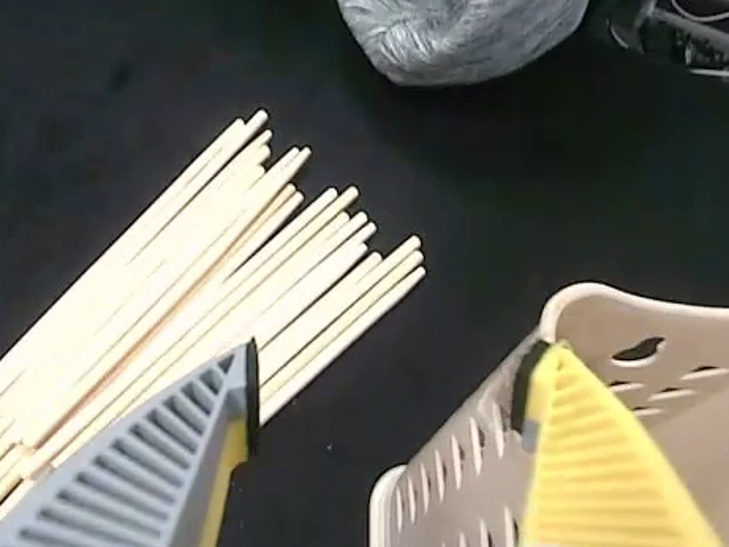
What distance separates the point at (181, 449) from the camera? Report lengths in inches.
Roughly 4.0 inches.
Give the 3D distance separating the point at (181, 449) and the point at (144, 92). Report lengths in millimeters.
Just about 320 millimeters.
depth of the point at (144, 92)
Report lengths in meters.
Roughly 0.381 meters.
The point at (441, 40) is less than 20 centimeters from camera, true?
no
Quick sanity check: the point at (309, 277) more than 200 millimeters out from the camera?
yes
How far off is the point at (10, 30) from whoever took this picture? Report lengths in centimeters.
38.1 centimeters or so.
